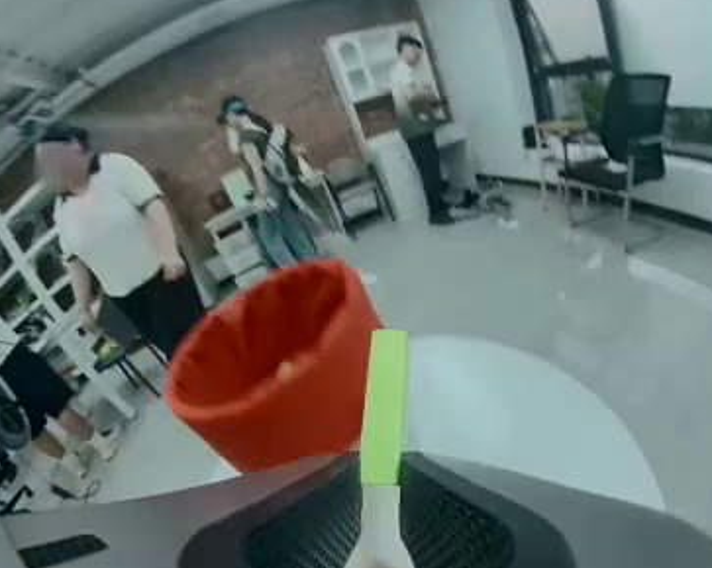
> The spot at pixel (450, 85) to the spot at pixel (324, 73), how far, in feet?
Roughly 4.4 feet.
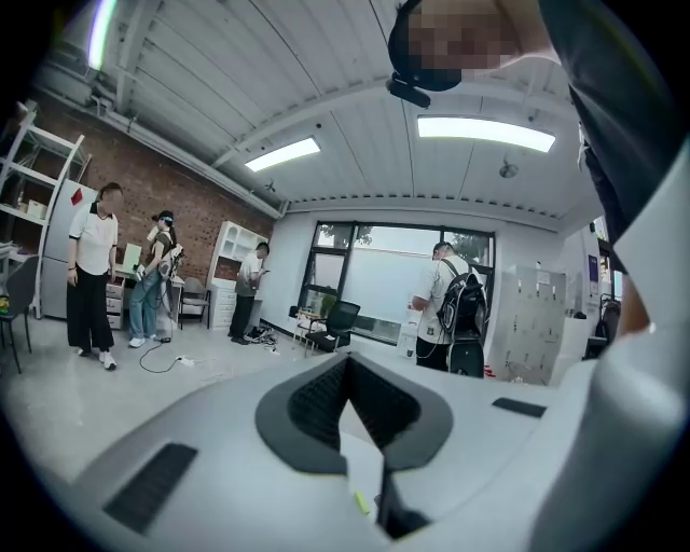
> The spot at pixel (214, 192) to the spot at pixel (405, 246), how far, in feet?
Roughly 11.7 feet.
